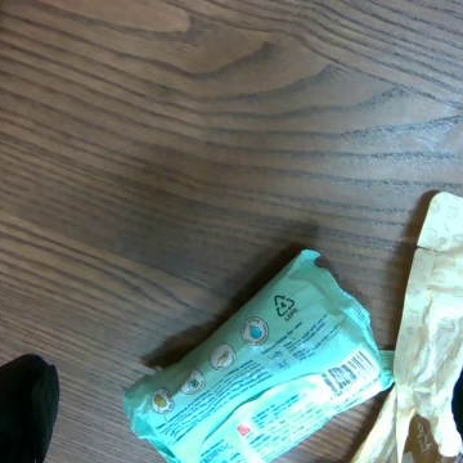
range to the green packet at [290, 364] from gripper tips: 103 mm
the barcode label at [353, 374] approach depth from fingertips: 77 mm
the barcode label at [353, 374] left/right of gripper: Right
